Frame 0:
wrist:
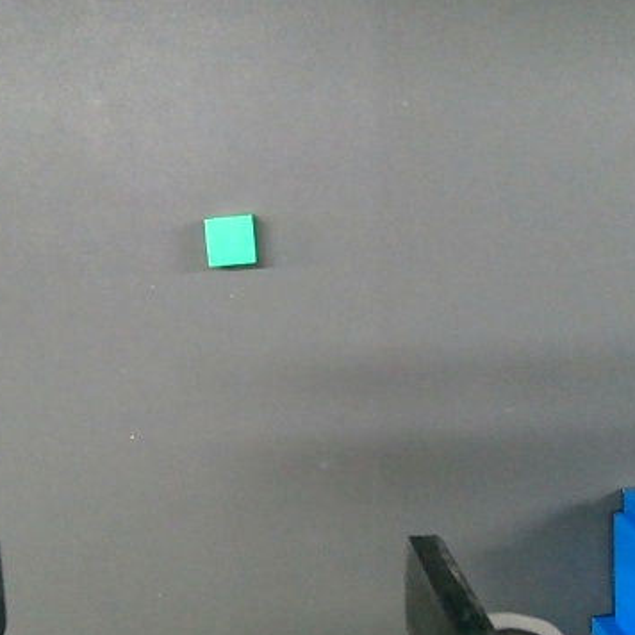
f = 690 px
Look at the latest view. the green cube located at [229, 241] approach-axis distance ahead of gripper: 36.3 cm
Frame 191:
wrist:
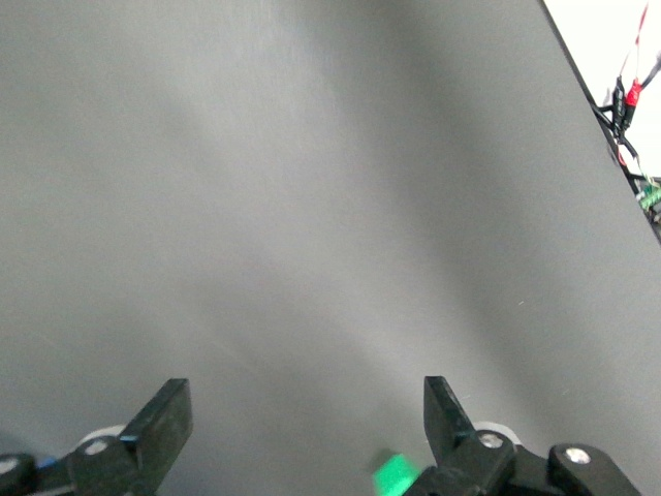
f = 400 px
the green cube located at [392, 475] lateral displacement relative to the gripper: 7.2 cm to the right
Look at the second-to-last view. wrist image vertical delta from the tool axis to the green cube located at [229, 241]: 9.1 cm up
